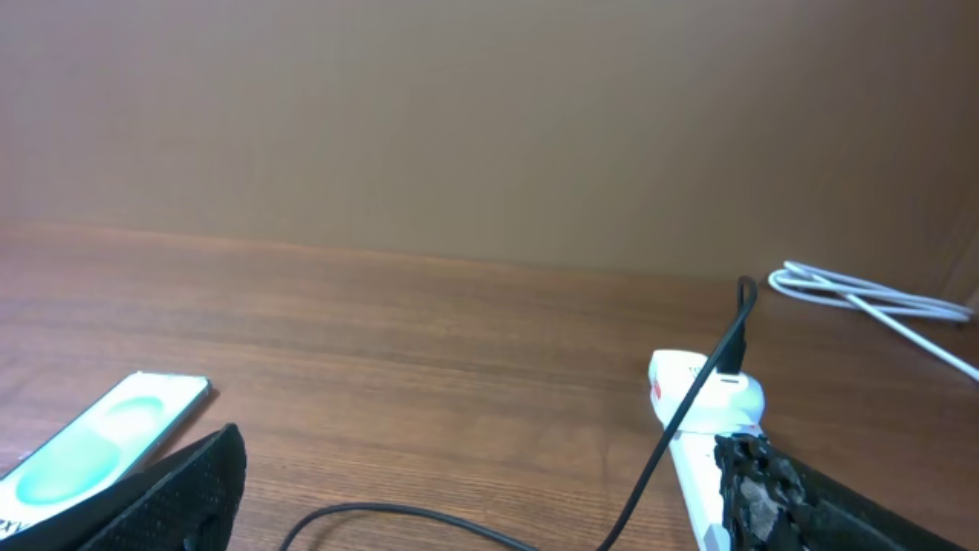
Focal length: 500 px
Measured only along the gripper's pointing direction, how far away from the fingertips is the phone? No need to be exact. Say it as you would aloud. seven inches
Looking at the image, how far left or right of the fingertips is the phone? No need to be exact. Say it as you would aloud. ten inches to the left
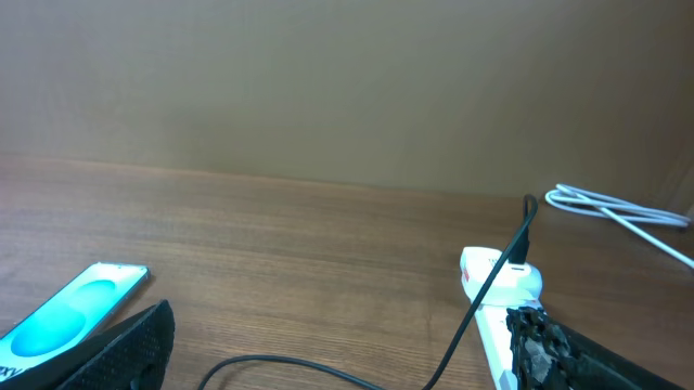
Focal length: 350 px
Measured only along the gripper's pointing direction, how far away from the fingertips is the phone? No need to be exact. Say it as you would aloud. seven inches
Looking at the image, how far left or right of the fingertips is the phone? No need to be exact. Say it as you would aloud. ten inches to the left
